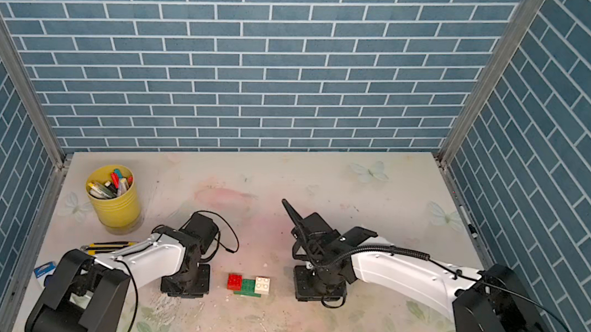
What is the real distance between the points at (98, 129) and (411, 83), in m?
0.886
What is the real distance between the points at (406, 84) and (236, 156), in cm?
51.5
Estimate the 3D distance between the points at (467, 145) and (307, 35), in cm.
59.3
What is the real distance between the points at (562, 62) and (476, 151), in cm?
33.2
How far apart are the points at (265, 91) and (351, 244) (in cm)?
57.4
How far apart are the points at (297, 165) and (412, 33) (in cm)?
45.6
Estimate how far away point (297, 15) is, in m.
0.930
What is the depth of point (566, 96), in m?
0.823
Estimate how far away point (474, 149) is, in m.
1.142
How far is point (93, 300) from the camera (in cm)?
49.5
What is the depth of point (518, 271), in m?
0.963
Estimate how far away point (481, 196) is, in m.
1.112
